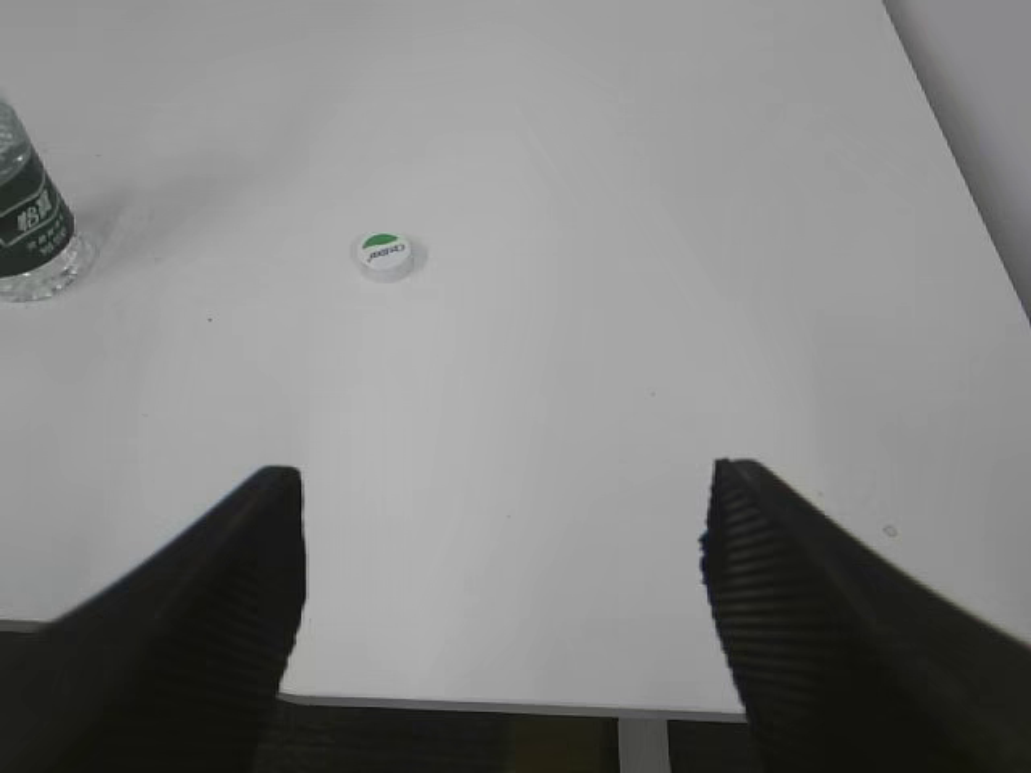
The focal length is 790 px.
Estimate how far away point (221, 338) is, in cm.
42.4
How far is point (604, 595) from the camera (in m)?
0.352
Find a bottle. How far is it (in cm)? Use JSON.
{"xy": [44, 253], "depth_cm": 41.9}
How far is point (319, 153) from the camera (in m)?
0.517
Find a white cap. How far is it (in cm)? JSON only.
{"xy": [384, 256], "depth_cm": 44.9}
